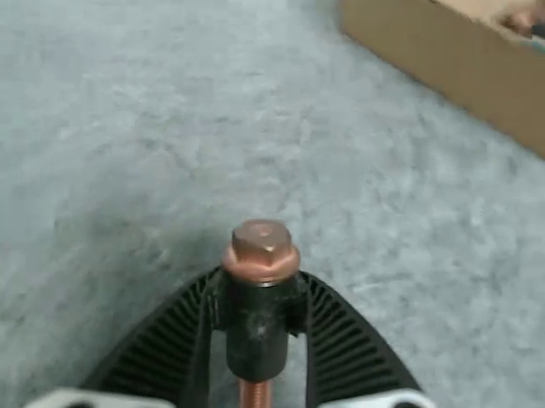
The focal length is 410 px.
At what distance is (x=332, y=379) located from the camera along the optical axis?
8.4 cm

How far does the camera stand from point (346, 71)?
0.229m

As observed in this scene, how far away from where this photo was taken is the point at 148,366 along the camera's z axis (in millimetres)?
83

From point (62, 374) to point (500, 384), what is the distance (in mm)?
168

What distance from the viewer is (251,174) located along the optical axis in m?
0.204

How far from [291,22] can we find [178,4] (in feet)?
0.285

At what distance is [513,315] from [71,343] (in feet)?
0.582

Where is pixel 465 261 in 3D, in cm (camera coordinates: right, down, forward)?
(7.8, 2.3, 16.4)

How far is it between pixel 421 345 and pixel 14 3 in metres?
0.387

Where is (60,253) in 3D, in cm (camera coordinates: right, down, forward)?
(-10.2, 2.4, 20.0)

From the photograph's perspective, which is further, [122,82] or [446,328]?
[122,82]

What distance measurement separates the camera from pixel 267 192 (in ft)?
0.645

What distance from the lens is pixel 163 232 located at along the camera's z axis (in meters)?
0.196

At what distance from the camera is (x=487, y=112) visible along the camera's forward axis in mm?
194

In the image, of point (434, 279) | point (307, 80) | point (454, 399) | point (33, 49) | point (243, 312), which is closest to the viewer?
point (243, 312)

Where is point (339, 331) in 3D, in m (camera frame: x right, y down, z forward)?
(0.016, 0.030, 0.097)

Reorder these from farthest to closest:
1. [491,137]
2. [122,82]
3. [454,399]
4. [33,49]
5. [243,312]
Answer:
[33,49] → [122,82] → [491,137] → [454,399] → [243,312]

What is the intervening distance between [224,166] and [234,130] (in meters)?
0.024

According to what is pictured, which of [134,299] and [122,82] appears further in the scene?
[122,82]

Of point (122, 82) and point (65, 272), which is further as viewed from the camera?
point (122, 82)

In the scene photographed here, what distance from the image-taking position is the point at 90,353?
6.79 inches

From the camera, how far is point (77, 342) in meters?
0.176

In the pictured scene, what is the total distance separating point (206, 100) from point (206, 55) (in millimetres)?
39
